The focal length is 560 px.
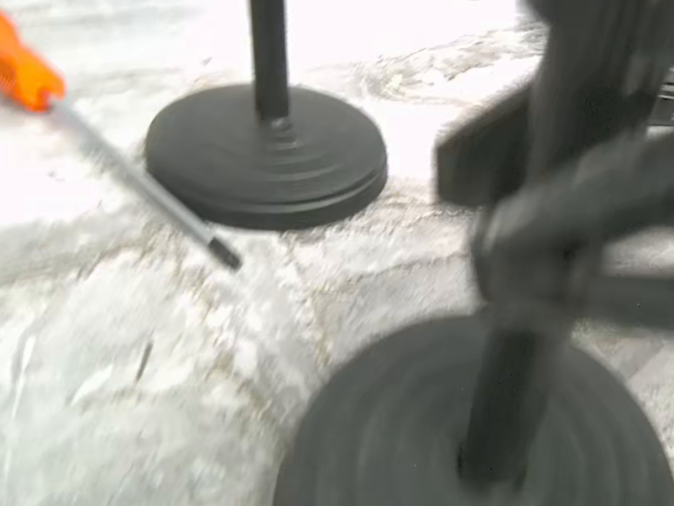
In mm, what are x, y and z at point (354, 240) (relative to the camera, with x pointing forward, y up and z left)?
(263, 5, -10)

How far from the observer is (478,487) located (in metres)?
0.140

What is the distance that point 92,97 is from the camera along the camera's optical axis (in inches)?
13.69

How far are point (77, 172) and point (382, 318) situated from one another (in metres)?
0.155

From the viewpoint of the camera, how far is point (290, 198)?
0.264 m

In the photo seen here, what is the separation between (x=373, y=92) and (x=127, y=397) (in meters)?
0.246

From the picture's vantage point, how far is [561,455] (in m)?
0.149

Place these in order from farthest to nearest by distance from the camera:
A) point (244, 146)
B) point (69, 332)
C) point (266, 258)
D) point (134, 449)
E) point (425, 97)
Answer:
1. point (425, 97)
2. point (244, 146)
3. point (266, 258)
4. point (69, 332)
5. point (134, 449)

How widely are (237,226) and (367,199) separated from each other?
0.059m

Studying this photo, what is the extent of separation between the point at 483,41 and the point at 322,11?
0.438 ft

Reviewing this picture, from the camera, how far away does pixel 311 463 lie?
0.522ft

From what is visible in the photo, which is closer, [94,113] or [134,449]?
[134,449]

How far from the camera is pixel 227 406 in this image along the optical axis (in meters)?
0.197

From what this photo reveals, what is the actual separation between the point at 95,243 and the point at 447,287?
13.9 centimetres

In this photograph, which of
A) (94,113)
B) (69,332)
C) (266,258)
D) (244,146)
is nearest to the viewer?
(69,332)

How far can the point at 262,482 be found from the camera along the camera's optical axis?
177mm

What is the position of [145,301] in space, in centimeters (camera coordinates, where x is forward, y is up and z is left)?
(23.3, -1.7, 6.5)

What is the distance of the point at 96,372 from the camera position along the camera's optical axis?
209 millimetres

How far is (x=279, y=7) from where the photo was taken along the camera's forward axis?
0.264m

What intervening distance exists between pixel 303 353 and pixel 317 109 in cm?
14.5

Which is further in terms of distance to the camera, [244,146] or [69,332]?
[244,146]

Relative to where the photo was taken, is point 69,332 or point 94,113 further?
point 94,113

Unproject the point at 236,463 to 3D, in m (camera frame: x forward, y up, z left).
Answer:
(0.182, -0.059, 0.027)
